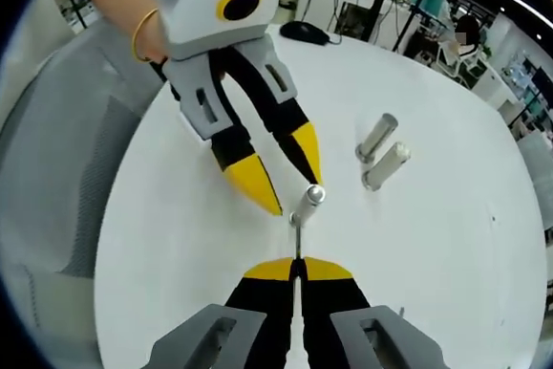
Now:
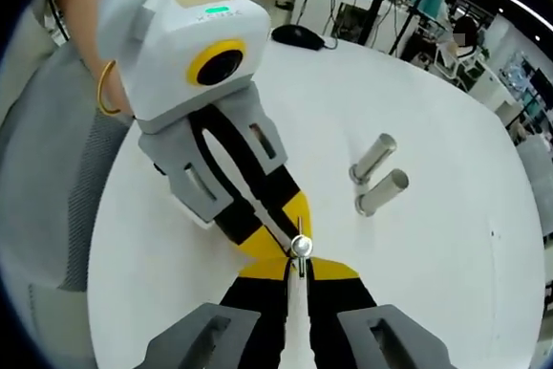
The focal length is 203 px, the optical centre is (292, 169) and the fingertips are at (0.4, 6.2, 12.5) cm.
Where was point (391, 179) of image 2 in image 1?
[393, 152]
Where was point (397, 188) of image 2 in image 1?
[400, 160]
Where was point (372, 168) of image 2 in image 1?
[376, 146]
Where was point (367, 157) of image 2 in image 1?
[371, 135]
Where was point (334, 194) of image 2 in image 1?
[343, 172]
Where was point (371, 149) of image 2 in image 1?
[374, 128]
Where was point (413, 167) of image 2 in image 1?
[414, 149]
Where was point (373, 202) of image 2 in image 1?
[378, 175]
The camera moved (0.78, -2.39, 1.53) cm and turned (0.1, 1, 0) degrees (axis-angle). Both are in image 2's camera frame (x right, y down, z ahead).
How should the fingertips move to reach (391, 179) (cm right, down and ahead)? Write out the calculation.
In image 1: (393, 152)
Lens distortion: too large to triangulate
Depth by eye: about 15.1 cm
Right of the camera: about 8.0 cm
Down from the camera: about 0.8 cm
Offset = (right, down, depth) - fingertips = (8.0, 0.8, 15.1) - (0.4, 6.2, 12.5) = (7.6, -5.4, 2.6) cm
Between the fingers? no
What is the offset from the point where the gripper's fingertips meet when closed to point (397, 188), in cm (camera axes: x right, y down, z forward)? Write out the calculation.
In image 1: (400, 160)
Lens distortion: too large to triangulate
Depth by eye: about 14.8 cm
Right of the camera: about 8.5 cm
Down from the camera: about 1.5 cm
Offset = (right, down, depth) - fingertips = (8.5, 1.5, 14.8) - (0.4, 6.2, 12.5) = (8.1, -4.7, 2.3) cm
Between the fingers? no
